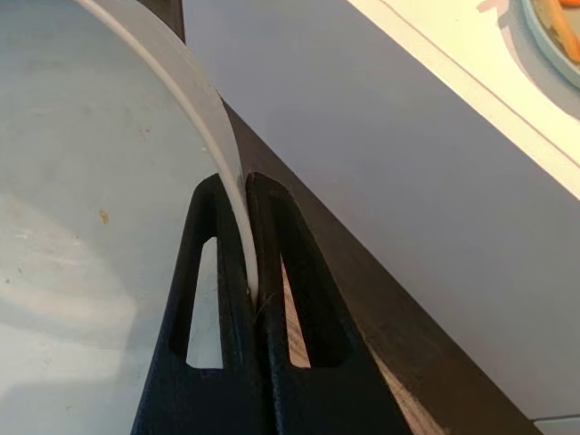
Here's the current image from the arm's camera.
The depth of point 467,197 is 18.7 inches.
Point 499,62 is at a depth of 16.7 inches.
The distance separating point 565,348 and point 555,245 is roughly 4.6 inches.
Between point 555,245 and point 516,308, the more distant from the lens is point 516,308.
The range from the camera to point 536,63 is 16.8 inches.
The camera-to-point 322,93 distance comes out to 21.4 inches.
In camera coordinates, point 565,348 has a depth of 19.8 inches.
